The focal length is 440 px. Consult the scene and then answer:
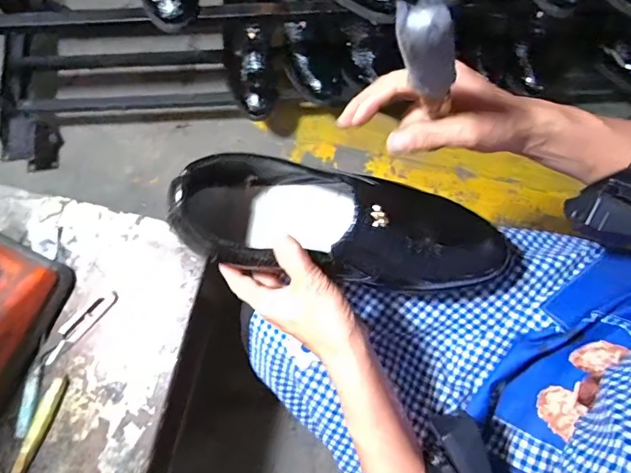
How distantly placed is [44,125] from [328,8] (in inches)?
25.84

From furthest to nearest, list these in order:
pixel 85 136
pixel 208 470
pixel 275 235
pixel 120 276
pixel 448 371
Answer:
pixel 85 136
pixel 208 470
pixel 120 276
pixel 448 371
pixel 275 235

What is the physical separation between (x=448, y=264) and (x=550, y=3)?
506mm

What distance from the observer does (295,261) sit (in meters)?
0.301

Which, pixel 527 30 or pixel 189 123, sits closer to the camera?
pixel 527 30

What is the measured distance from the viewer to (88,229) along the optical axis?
1.667 feet

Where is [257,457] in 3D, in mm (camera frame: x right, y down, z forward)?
(-111, 419, 828)

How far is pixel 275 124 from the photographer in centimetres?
98.4

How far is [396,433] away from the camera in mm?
307

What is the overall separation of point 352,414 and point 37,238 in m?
0.413

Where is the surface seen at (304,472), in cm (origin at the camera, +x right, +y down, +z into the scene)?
(-2.2, 45.3, 84.4)

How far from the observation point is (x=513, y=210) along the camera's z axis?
0.974 metres

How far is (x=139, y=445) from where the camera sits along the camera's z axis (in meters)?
0.453

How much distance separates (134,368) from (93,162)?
25.19 inches

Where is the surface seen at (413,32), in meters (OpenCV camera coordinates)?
(0.047, -0.098, 0.213)

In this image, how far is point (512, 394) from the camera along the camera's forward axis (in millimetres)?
424

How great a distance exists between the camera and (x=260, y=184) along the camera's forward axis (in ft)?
1.183

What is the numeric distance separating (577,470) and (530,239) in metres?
0.232

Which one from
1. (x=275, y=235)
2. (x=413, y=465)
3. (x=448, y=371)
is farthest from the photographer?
(x=448, y=371)

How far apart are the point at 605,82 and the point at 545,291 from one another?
2.296ft

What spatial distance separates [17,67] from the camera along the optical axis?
0.849m

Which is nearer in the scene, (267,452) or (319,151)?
(267,452)

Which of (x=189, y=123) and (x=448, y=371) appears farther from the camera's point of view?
(x=189, y=123)
